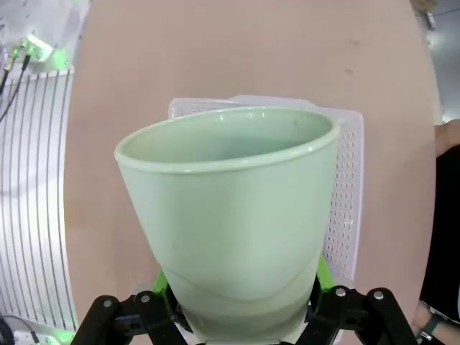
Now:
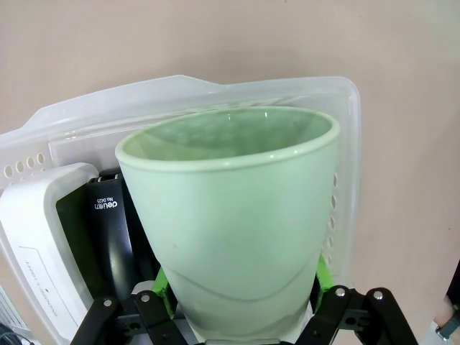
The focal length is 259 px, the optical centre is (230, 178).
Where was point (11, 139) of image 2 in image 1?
[210, 103]
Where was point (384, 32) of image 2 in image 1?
[374, 103]
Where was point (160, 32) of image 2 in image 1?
[269, 84]
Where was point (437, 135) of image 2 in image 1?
[403, 160]
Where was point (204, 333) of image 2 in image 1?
moved
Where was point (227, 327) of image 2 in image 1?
moved
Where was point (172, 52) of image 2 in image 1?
[274, 96]
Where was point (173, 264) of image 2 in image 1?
on the gripper
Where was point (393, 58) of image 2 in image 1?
[378, 116]
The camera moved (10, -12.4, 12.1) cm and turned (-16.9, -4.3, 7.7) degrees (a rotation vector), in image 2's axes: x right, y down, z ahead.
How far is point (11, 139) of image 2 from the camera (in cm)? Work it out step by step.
Same point in image 1: (210, 103)
Lens distortion: too large to triangulate
Depth ≈ 10.3 cm
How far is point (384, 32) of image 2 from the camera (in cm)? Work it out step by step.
Same point in image 1: (374, 103)
Lens distortion: too large to triangulate
Depth ≈ 15.4 cm
